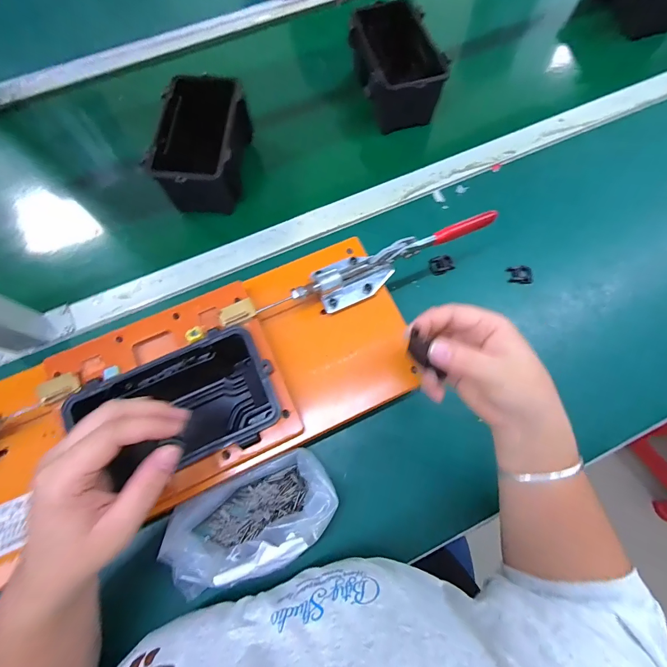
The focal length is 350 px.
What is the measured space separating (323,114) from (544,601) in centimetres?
65.5

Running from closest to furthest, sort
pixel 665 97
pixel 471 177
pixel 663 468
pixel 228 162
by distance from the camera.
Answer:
1. pixel 228 162
2. pixel 471 177
3. pixel 665 97
4. pixel 663 468

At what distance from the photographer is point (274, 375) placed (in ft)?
1.044

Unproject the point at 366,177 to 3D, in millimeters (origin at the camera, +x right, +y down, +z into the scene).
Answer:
(62, -292, 653)

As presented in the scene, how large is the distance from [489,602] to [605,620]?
76mm

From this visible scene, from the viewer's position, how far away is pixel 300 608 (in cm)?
26.8

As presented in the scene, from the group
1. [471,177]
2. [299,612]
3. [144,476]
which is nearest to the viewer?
[144,476]

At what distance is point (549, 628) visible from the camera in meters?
0.234

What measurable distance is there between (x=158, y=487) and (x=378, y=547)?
255mm

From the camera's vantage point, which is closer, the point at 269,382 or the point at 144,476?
the point at 144,476

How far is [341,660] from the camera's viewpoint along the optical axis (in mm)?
228

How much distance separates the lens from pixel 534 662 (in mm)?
218

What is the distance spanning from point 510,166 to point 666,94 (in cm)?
31.7

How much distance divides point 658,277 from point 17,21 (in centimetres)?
125.2

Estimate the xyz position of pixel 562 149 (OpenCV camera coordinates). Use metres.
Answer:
(0.354, -0.285, 0.539)

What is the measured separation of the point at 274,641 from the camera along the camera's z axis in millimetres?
252

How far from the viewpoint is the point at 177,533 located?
34.6cm

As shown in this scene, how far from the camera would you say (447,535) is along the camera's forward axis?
376mm

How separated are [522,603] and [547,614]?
0.66 inches

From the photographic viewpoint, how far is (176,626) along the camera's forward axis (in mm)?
278

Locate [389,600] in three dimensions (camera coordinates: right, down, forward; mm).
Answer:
(43, 204, 265)

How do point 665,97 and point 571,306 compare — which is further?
point 665,97

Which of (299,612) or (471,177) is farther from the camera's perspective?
(471,177)
